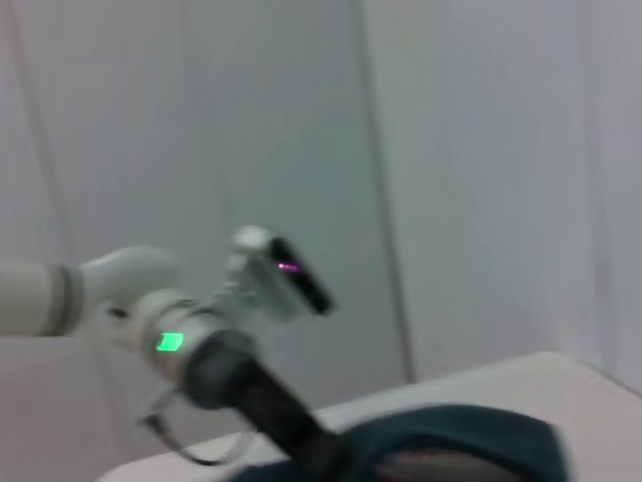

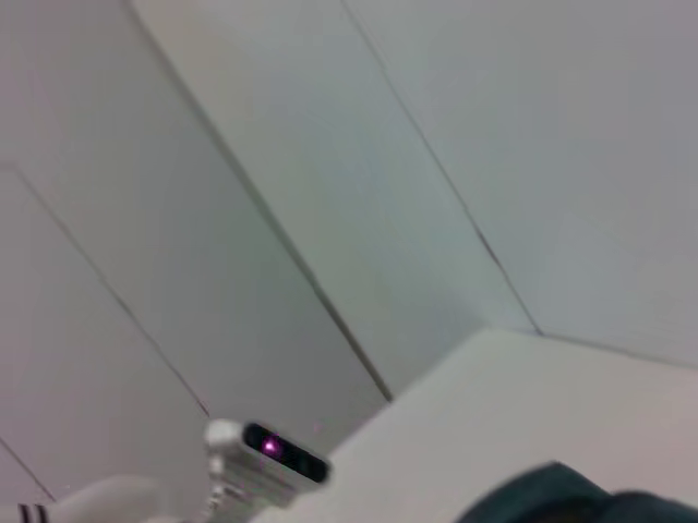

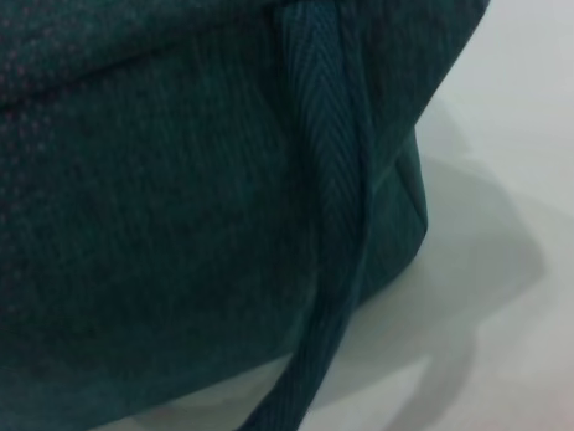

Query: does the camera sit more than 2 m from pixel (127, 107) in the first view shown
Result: No
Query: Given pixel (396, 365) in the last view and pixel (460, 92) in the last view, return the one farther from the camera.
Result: Pixel (460, 92) in the last view is more distant.
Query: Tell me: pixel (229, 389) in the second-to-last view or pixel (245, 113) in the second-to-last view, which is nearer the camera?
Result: Pixel (245, 113) in the second-to-last view is nearer.
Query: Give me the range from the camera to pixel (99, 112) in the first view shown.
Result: It's about 1.34 m away.
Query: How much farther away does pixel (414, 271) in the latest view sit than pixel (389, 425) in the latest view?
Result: by 0.05 m
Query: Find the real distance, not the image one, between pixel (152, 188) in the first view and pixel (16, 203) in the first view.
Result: 0.31 m
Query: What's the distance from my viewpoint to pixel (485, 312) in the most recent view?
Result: Its depth is about 0.30 m.
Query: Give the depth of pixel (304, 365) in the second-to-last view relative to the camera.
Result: 1.50 m or so.
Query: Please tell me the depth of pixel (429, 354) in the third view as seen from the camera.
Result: 0.29 m or so.
